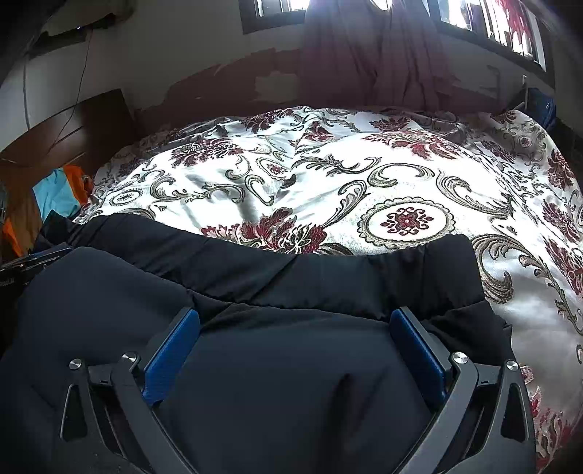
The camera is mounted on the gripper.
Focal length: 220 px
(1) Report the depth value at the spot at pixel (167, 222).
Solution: 0.270 meters
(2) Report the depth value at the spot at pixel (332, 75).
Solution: 0.754 meters
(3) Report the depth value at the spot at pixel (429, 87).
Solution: 0.636 meters
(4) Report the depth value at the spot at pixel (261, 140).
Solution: 0.492 meters
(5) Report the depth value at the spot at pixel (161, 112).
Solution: 1.002 meters
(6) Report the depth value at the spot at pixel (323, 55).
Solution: 0.705 meters
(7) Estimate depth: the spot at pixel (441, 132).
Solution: 0.471 meters
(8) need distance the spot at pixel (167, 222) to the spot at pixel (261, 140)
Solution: 0.327 meters
